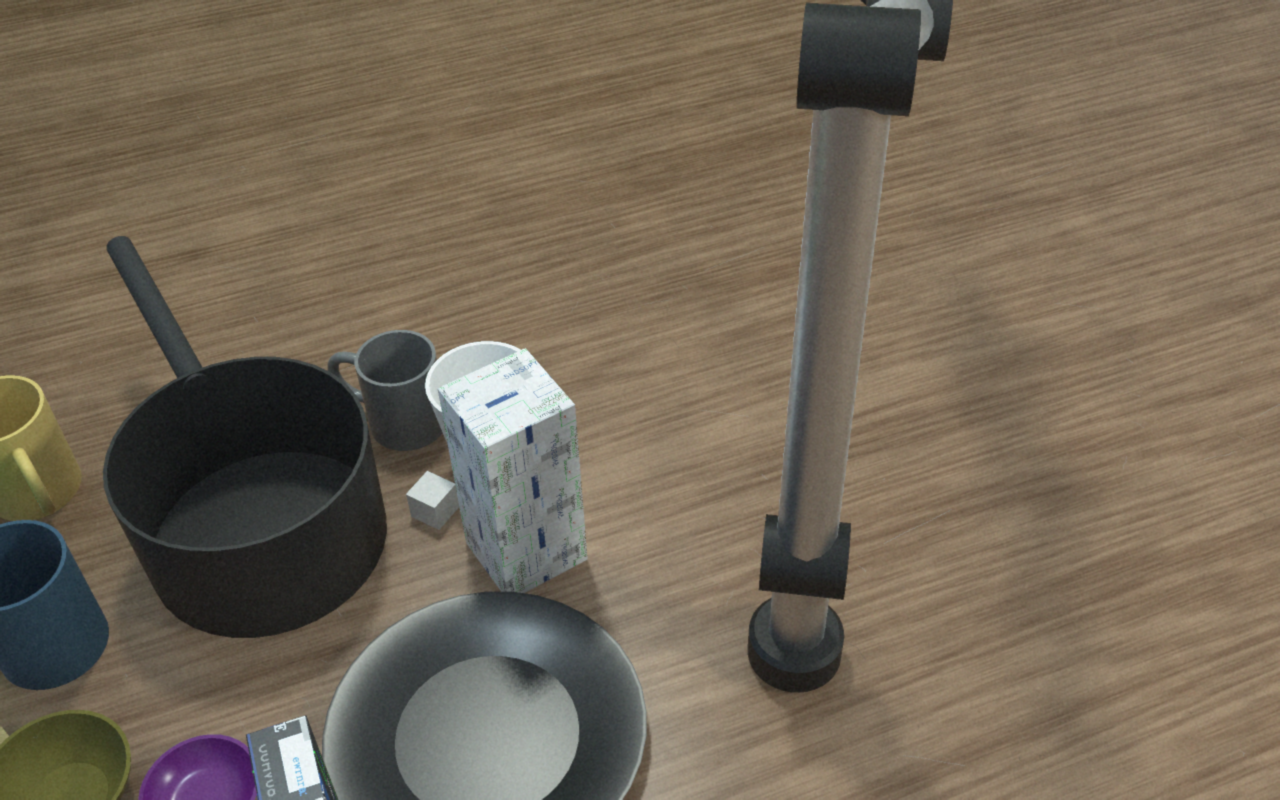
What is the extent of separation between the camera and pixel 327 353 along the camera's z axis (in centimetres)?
127.1

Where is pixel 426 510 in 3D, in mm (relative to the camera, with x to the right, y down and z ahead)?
(-176, 91, 1110)

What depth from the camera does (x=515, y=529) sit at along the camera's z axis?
1015 mm

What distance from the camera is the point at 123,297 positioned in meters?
1.332

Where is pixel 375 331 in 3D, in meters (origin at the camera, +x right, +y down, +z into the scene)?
(-0.254, -0.066, 1.290)

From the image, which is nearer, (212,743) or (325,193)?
(212,743)

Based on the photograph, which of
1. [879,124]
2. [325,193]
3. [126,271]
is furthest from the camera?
[325,193]

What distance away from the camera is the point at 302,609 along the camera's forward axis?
1.042 metres

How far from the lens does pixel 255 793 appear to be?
936 mm

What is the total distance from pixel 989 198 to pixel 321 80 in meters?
0.784

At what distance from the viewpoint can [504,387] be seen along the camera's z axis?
976 mm

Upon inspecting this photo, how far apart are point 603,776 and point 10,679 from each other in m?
0.461

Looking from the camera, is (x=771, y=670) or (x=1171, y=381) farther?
(x=1171, y=381)

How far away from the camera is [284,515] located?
44.47 inches

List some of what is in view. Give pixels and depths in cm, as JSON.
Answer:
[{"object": "pot", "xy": [243, 483], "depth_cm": 115.5}, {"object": "mug", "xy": [395, 404], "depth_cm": 114.0}]

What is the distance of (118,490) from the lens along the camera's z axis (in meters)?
1.041

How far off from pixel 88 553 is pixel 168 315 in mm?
207

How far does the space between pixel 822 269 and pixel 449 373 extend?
456mm
